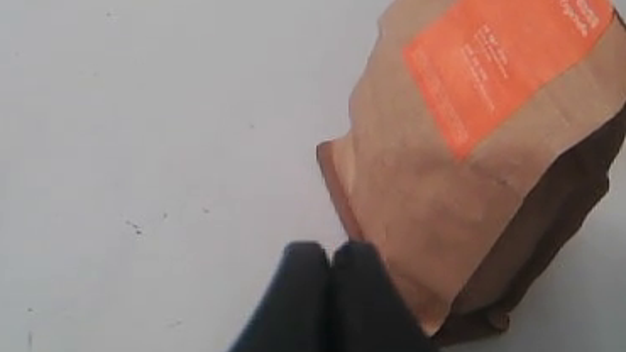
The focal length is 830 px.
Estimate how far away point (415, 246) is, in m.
0.369
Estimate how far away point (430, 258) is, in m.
0.363
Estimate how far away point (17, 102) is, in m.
0.411
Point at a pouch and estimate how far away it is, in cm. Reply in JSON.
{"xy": [491, 121], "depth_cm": 33.1}
